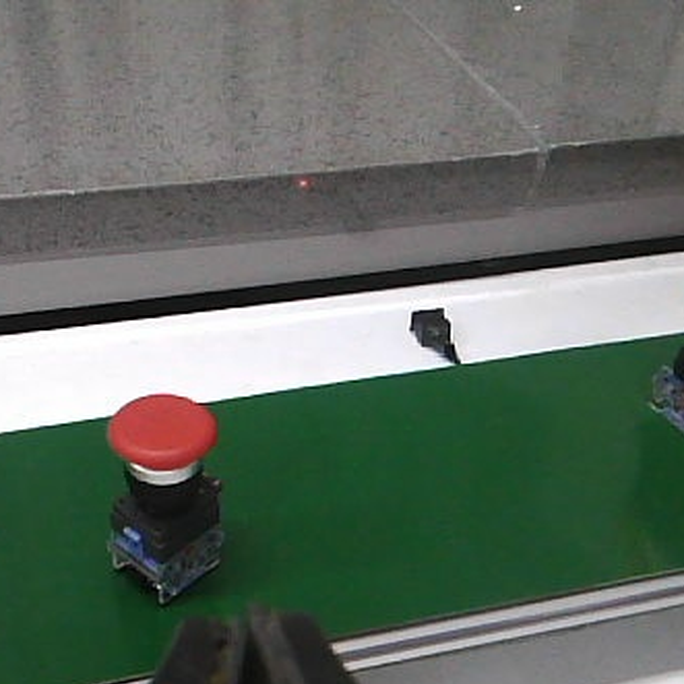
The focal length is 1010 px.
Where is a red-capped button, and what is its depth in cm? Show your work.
Location: (162, 432)
Edge pixels: (108, 432), (215, 432)
Size in the image = 215 - 108 = 107 px
Actual size ~ 3.7 cm
Distance = focal length * actual size / size in the image = 1010 * 3.7 / 107 = 34.9 cm
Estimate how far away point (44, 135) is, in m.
0.635
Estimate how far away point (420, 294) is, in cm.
68.8
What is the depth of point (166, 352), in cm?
63.2
